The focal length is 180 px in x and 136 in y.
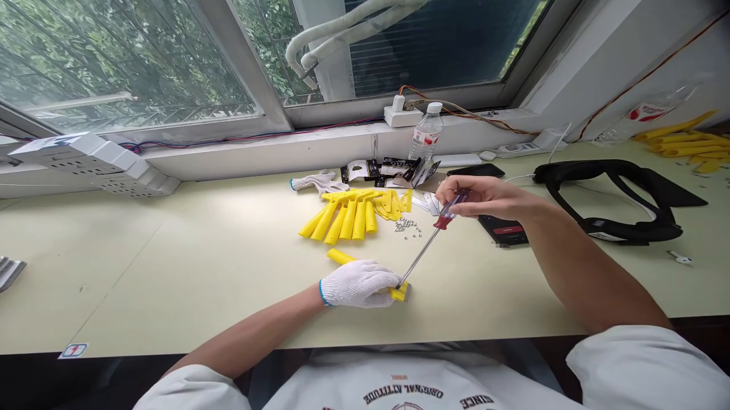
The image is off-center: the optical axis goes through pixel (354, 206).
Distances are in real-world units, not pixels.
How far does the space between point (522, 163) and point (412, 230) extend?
1.476 feet

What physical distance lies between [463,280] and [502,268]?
87 millimetres

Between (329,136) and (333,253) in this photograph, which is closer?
(333,253)

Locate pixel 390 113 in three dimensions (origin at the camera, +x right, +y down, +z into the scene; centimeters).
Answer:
(10.1, -34.8, 51.3)

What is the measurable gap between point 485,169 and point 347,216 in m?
0.641

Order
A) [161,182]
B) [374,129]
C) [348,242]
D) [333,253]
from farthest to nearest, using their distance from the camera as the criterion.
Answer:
[161,182]
[374,129]
[348,242]
[333,253]

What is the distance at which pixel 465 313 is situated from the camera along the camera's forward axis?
331mm

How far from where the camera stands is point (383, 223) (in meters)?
0.460

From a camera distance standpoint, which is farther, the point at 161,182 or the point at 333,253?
the point at 161,182

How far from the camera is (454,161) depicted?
1.926ft

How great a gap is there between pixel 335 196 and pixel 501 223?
413 mm

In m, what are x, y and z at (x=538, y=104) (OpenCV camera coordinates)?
(0.499, -0.367, 0.493)

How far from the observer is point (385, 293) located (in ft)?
0.991

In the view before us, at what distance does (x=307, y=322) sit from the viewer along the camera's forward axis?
0.998 ft

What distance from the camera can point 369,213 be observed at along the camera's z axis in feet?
1.514

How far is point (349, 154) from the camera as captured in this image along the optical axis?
0.581 meters

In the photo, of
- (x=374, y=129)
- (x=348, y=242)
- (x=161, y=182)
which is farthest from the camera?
(x=161, y=182)

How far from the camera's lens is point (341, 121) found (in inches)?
23.58

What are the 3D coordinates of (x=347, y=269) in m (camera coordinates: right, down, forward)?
(-0.014, 0.151, 0.328)

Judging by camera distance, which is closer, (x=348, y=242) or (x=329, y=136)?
(x=348, y=242)

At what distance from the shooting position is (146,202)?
63.2 cm

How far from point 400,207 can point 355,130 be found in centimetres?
33.2

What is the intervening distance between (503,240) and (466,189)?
0.246 m
